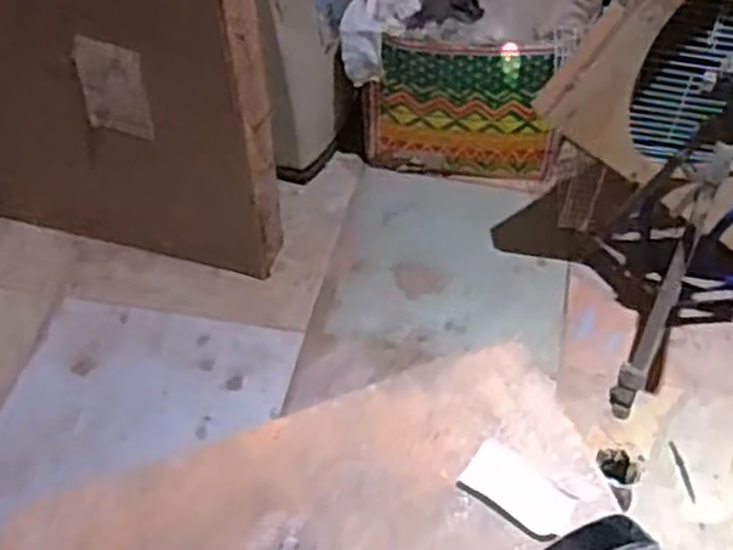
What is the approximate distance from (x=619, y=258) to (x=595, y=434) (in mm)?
307

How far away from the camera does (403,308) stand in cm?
136.4

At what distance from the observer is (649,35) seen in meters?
1.090

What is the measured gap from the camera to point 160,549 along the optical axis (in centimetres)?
72.9

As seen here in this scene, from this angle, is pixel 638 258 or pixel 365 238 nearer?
pixel 638 258

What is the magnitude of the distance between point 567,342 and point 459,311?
7.05 inches

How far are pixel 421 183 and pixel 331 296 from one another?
1.092 ft

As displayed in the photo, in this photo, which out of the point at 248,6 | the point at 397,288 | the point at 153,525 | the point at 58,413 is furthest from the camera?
the point at 397,288

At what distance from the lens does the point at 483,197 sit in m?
1.575

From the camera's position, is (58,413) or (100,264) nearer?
(58,413)

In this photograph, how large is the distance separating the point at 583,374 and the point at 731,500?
279mm

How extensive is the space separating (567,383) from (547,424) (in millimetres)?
501

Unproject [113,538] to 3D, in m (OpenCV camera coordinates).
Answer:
(-0.207, 0.221, 0.735)

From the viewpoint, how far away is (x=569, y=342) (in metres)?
1.317

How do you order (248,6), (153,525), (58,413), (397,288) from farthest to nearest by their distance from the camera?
(397,288), (58,413), (248,6), (153,525)

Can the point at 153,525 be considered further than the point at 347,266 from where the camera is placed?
No

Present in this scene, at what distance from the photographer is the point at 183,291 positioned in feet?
4.613

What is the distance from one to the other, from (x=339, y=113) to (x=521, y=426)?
0.876 m

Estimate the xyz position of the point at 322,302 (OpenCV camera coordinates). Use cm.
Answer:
(-6.5, 4.6, 138.3)

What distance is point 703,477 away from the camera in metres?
1.181

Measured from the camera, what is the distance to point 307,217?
59.18 inches

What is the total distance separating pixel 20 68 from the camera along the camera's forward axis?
4.764 feet

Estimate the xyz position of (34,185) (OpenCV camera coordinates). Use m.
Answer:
(-0.550, -0.149, 1.519)
